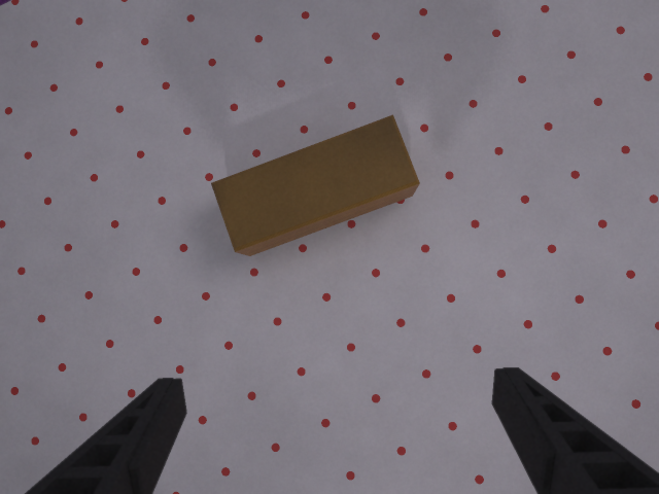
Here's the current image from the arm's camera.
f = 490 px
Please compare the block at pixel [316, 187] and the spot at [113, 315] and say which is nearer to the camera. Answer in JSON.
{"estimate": "block at pixel [316, 187]"}

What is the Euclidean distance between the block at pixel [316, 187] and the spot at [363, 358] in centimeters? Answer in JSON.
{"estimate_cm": 8.1}

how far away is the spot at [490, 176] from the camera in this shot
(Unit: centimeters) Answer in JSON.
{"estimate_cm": 22.4}

